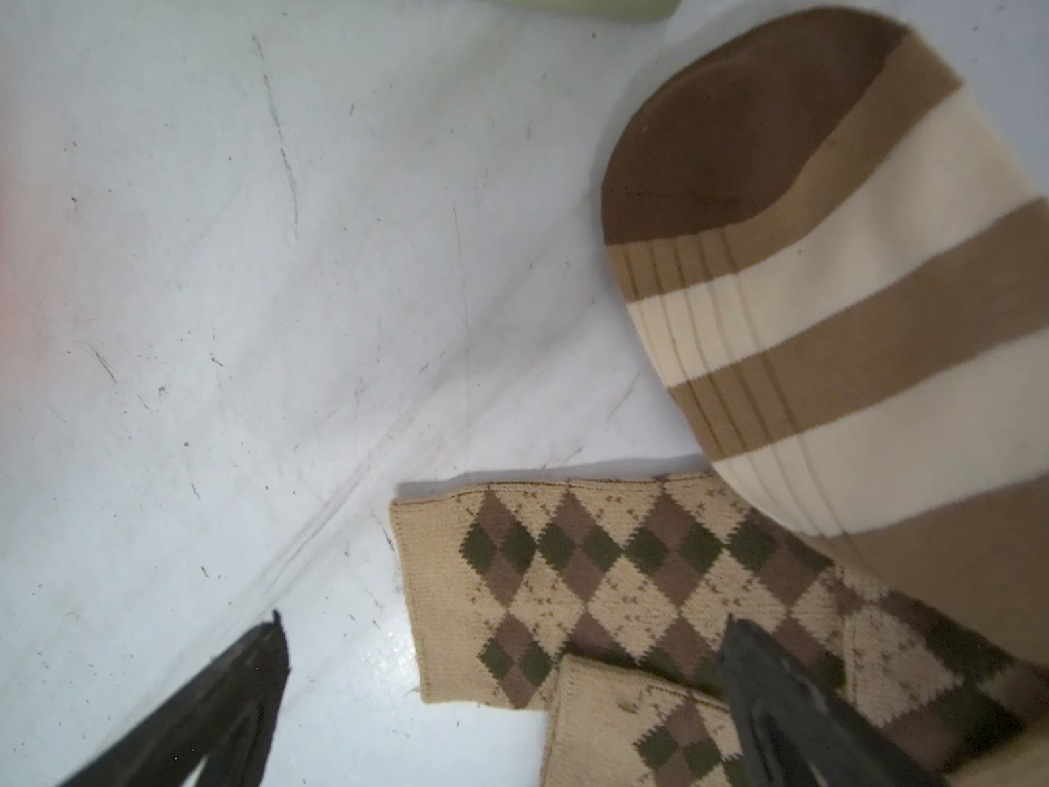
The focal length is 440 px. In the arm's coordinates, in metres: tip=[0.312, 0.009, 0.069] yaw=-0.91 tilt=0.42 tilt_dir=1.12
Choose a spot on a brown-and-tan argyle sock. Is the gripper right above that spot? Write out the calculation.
Brown-and-tan argyle sock: pixel (609, 572)
Going straight down, the gripper lands at: (535, 543)
Gap right in the image ≈ 0.024 m
Gap up in the image ≈ -0.008 m
Image right, in the arm's axes = (cos(yaw), sin(yaw)) = (cos(-0.91), sin(-0.91)) = (0.614, -0.790)
Image up, in the arm's axes = (-sin(yaw), cos(yaw)) = (0.790, 0.614)
Move = gap right * image right + gap up * image up = 0.024 * (0.614, -0.790) + (-0.008) * (0.790, 0.614) = (0.008, -0.024) m
Goal = tip + move = (0.312, 0.009) + (0.008, -0.024) = (0.320, -0.015) m
Length of the move = sqrt(0.008^2 + (-0.024)^2) = 0.025 m
Lined up (within 0.02 m)? 0.025 >= 0.02, so no
